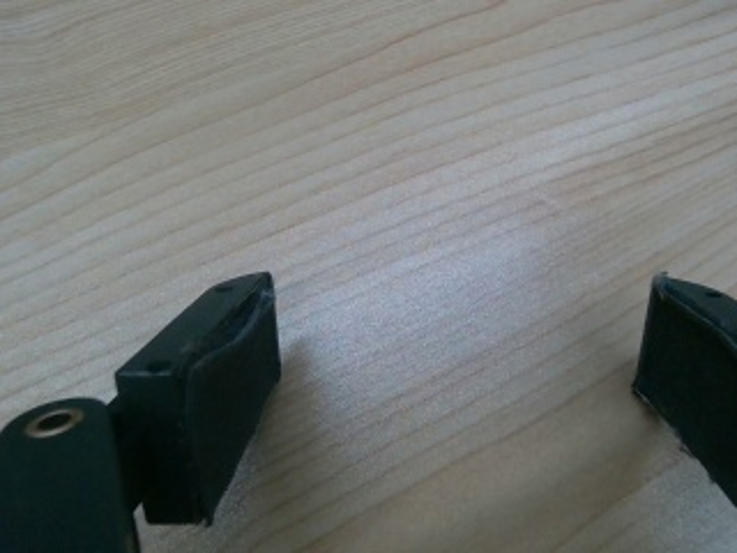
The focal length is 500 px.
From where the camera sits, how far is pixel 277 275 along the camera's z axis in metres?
0.118

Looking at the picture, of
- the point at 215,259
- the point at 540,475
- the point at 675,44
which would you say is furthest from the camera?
the point at 675,44

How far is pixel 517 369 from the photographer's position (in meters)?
0.104

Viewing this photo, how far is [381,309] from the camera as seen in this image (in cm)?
11.2

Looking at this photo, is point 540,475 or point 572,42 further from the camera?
point 572,42

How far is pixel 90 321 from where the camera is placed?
115 mm

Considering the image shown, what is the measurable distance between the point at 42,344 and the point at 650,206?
0.477ft

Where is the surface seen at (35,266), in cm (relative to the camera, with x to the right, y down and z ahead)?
(-7.8, -0.2, 12.3)

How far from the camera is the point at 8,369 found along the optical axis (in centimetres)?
11.1

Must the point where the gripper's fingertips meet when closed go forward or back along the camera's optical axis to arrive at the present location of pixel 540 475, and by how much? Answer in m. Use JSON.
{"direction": "back", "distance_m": 0.018}

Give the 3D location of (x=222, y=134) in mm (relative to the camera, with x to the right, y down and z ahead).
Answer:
(-39, -39, 139)

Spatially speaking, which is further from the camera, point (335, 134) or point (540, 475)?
point (335, 134)

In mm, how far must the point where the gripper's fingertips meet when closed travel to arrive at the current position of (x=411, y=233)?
22

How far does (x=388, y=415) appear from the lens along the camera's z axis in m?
0.101

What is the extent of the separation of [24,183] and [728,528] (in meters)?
0.177

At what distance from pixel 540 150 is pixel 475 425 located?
0.075 meters

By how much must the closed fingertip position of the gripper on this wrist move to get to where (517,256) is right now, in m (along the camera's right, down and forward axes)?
(0.015, -0.011, 0.005)

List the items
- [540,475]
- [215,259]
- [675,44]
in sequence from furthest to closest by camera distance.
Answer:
[675,44] > [215,259] > [540,475]

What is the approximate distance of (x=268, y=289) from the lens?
0.302ft

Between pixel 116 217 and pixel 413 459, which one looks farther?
pixel 116 217

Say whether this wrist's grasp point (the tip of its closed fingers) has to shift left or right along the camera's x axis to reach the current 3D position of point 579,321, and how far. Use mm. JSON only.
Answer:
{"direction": "right", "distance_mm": 27}

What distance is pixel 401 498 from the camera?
0.308 ft

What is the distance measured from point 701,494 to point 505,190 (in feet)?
0.257

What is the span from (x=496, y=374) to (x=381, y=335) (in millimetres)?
26

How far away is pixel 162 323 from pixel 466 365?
67 millimetres

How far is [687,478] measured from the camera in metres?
0.091

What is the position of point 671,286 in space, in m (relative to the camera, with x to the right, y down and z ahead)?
(0.048, 0.002, 0.075)
